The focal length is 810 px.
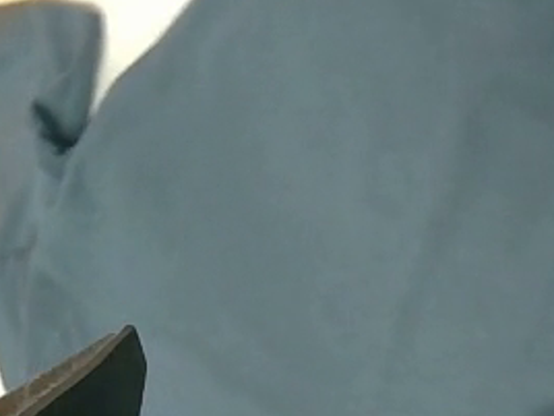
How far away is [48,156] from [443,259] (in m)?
0.263

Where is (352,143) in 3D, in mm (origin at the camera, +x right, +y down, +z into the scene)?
(31, -26, 330)

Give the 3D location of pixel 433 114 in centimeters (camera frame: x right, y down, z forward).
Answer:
(5.9, -3.5, 29.8)

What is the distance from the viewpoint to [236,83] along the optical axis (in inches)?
14.69

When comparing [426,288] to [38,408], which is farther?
[426,288]

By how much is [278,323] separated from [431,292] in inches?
3.77

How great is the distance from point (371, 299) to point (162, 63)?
0.527ft

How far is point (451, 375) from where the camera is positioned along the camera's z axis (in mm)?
319

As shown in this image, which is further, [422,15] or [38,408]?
[422,15]

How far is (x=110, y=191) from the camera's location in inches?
18.43

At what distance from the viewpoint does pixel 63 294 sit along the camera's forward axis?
0.539 m

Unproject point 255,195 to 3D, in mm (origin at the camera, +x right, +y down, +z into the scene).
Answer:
(-9, -5, 382)

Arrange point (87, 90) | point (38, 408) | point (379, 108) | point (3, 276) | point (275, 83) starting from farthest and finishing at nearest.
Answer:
point (3, 276) > point (87, 90) > point (275, 83) > point (379, 108) > point (38, 408)

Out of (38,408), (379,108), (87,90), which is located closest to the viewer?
(38,408)

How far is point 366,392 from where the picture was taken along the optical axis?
35.4 cm

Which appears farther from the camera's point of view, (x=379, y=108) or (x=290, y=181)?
(x=290, y=181)

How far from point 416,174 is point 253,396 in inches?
6.55

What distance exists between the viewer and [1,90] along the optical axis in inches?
21.10

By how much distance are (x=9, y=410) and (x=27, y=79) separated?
42.6cm

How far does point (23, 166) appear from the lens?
1.769 feet

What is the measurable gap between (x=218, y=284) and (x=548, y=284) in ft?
0.618

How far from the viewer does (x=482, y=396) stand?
12.22 inches

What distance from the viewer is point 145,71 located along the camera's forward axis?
0.421m
